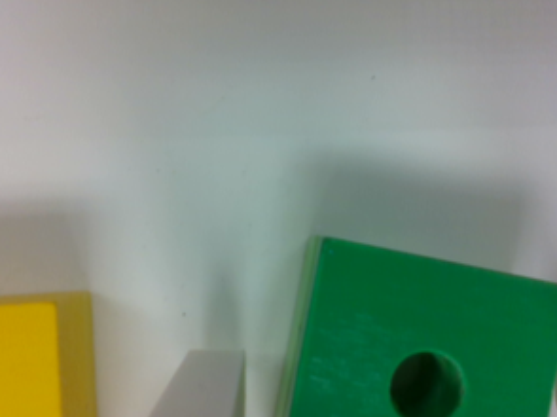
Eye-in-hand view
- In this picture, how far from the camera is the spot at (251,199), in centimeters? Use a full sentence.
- Relative to the camera, the spot at (251,199) sits at a depth of 16.3cm.
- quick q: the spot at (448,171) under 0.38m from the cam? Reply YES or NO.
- YES
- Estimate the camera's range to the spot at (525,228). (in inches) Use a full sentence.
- The spot at (525,228) is at a depth of 6.6in.
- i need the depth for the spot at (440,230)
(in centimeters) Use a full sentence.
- The spot at (440,230) appears at a camera distance of 16.6cm.
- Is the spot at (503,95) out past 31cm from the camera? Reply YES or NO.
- NO
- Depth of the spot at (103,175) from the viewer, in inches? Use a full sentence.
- The distance from the camera to the spot at (103,175) is 6.3in.
